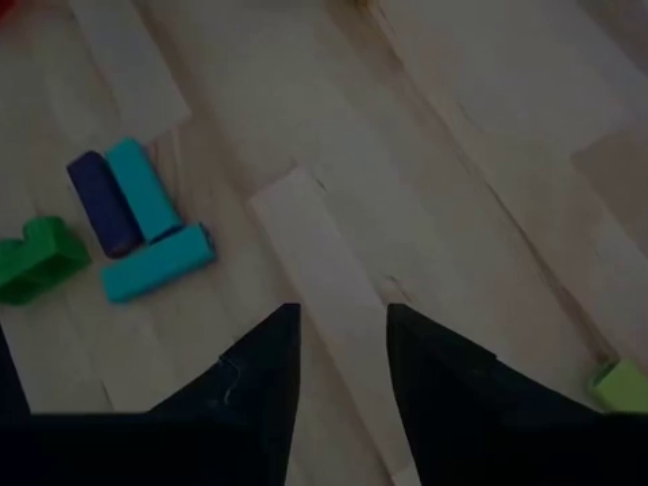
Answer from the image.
Input: Along the viewing direction, how far away is point [425, 142]?
Output: About 28.1 centimetres
Input: So how far away from us is point [223, 320] in this picture?
Output: About 27.8 centimetres
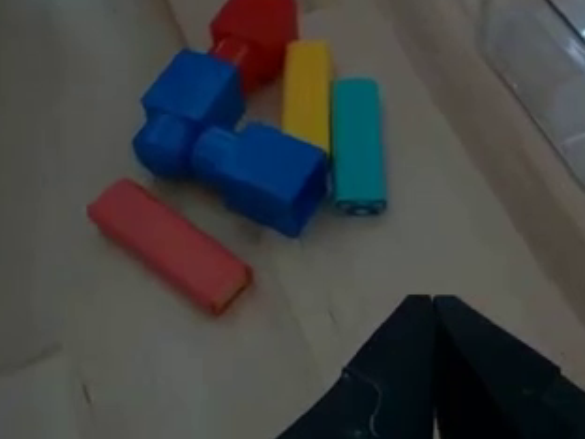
Input: Along the viewing direction, how far away is point [19, 259]?
Output: About 28.6 centimetres
Input: So how far away from us is point [464, 15] in this picture?
Output: About 35.6 centimetres
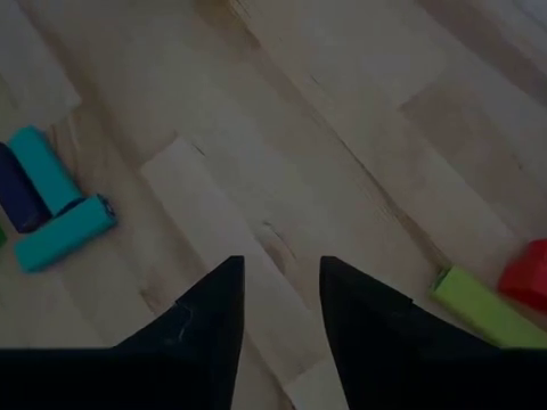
Input: Along the viewing direction, how far away is point [170, 295]?
Output: About 26.2 centimetres
Input: So how far away from us is point [41, 338] in this picture?
Output: About 26.3 centimetres
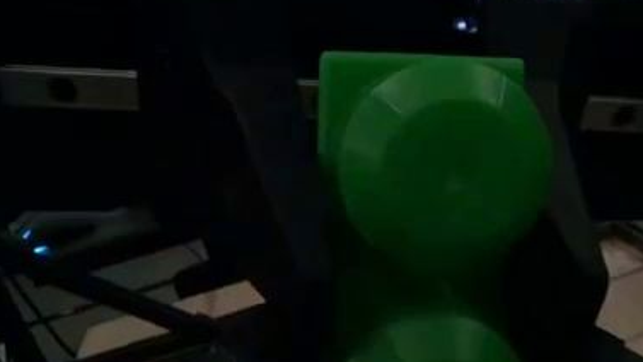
Input: Along the viewing direction, how far away is point [381, 163]?
Output: About 6.9 centimetres
Input: So how far away from us is point [103, 234] in this picture?
Output: About 98.4 centimetres
